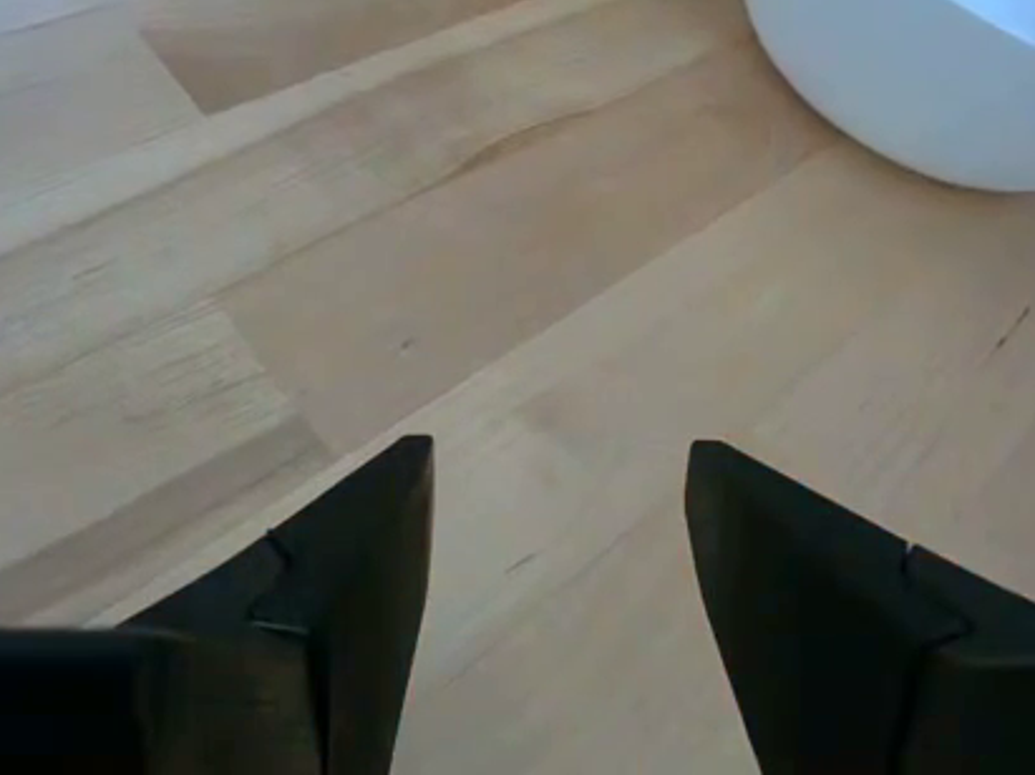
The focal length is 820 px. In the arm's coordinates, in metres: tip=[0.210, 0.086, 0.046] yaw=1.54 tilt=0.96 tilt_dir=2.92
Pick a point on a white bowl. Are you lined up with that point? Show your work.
White bowl: at (1026, 74)
Where the gripper would land if lowered straight down: (465, 584)
Error right in the image ≈ 0.130 m
Error up in the image ≈ 0.121 m
Image right, in the arm's axes = (cos(yaw), sin(yaw)) = (cos(1.54), sin(1.54)) = (0.031, 1.000)
Image up, in the arm's axes = (-sin(yaw), cos(yaw)) = (-1.000, 0.031)
Move = error right * image right + error up * image up = 0.130 * (0.031, 1.000) + 0.121 * (-1.000, 0.031) = (-0.117, 0.134) m
Goal = tip + move = (0.210, 0.086) + (-0.117, 0.134) = (0.093, 0.220) m
Distance to move = sqrt((-0.117)^2 + 0.134^2) = 0.178 m
Lined up (within 0.02 m)? 0.178 >= 0.02, so no
